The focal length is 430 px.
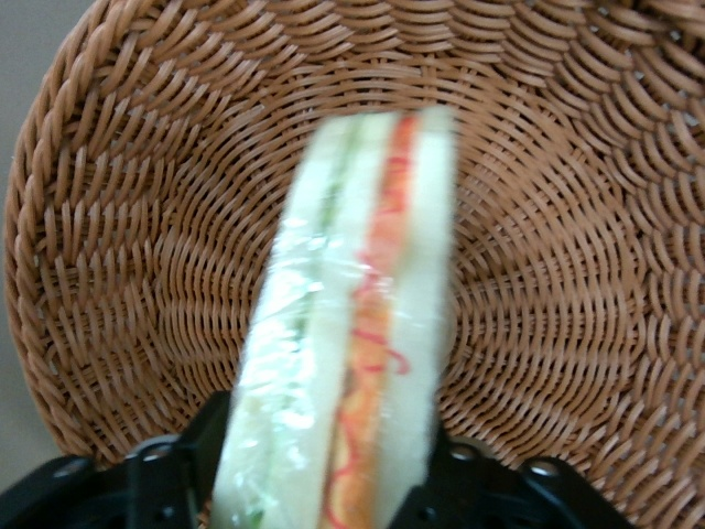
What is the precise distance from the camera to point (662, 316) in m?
0.168

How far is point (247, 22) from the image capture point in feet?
0.492

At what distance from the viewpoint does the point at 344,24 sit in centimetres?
15.4

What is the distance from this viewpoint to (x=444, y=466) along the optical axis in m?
0.106

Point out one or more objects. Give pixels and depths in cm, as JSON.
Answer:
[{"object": "sandwich", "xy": [353, 331], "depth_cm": 12.3}]

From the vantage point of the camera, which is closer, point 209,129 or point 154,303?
point 209,129

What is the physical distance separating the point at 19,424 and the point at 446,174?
0.954ft

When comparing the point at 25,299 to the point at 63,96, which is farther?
the point at 25,299

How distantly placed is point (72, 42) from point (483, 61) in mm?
140

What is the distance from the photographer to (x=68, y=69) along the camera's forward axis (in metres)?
0.141

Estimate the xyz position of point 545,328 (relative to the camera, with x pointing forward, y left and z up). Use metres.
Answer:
(0.182, -0.081, -0.025)

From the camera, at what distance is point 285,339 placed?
12.6cm

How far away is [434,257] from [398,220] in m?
0.016

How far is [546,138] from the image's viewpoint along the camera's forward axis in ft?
0.542

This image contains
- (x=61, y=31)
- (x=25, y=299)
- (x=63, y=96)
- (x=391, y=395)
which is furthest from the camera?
(x=61, y=31)

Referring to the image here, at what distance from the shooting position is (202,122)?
0.584 feet

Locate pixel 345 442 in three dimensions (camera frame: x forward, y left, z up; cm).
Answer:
(11.4, 0.3, -4.6)

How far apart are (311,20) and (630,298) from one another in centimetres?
16.5
